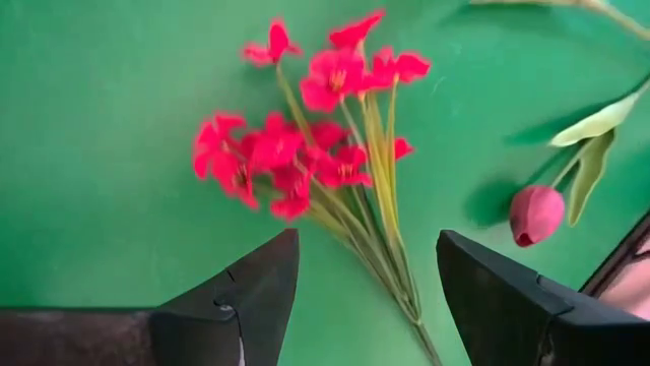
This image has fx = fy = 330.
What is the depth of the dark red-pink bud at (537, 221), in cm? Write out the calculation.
Actual size ≈ 4.1 cm
Endpoints: (537, 185), (537, 243)
Size in the image = 243 − 185 = 58 px
Depth = focal length × actual size / size in the image = 330 × 4.1 / 58 = 23.3 cm
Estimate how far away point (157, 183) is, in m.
0.181
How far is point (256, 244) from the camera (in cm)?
20.0
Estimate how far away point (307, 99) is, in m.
0.181
